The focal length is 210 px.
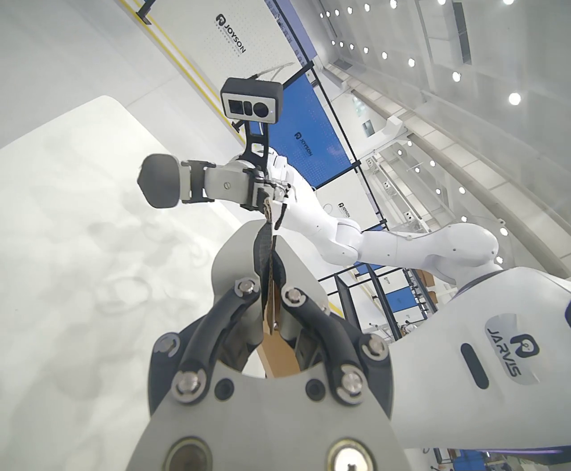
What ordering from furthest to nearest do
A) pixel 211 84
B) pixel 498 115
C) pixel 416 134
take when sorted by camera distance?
pixel 416 134 > pixel 498 115 > pixel 211 84

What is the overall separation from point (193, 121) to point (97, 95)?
3.036ft

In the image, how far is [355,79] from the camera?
17.654ft

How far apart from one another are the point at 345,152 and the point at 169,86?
2185 millimetres

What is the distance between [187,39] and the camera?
211.1 centimetres

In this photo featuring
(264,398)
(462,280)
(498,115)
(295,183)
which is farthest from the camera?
(498,115)

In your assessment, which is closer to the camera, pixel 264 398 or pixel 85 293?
pixel 264 398

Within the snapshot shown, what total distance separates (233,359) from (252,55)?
9.563ft

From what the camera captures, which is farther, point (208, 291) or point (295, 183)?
point (208, 291)

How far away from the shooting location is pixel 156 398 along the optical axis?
5.8cm

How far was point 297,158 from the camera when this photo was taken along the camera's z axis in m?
2.980

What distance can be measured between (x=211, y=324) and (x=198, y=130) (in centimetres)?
231.2

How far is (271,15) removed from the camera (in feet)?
6.383

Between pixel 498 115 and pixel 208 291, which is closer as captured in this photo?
pixel 208 291

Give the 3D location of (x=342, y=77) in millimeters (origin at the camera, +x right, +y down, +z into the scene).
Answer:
(1843, -4260, 5454)

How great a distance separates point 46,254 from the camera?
24.7 centimetres

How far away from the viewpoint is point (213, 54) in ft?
7.191

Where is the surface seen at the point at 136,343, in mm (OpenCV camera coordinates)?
(-195, 148, 295)

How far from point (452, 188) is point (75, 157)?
6087 mm

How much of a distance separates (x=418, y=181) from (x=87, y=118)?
644.6cm

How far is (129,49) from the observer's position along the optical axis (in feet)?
5.276

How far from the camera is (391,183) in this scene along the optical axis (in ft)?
17.794

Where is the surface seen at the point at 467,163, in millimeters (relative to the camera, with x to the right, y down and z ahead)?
(3792, -1478, 3946)
